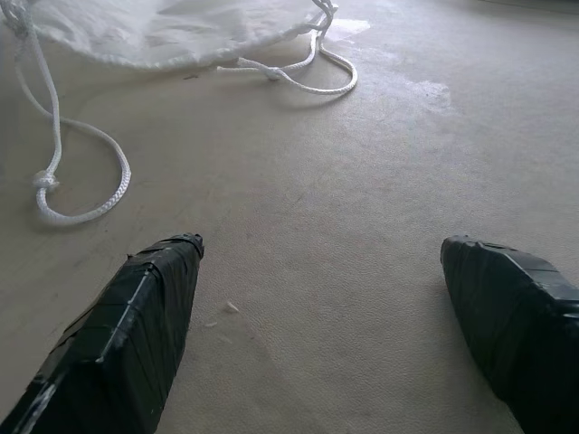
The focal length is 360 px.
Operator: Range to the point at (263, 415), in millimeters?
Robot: Roughly 83mm
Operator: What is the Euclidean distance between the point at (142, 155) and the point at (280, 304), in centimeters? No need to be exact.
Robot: Roughly 10cm
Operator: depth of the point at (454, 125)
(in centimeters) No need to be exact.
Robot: Roughly 17cm
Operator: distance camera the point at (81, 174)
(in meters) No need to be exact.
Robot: Roughly 0.15m
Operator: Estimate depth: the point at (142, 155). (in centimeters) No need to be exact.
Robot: Roughly 16cm
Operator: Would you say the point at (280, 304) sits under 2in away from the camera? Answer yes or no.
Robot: No
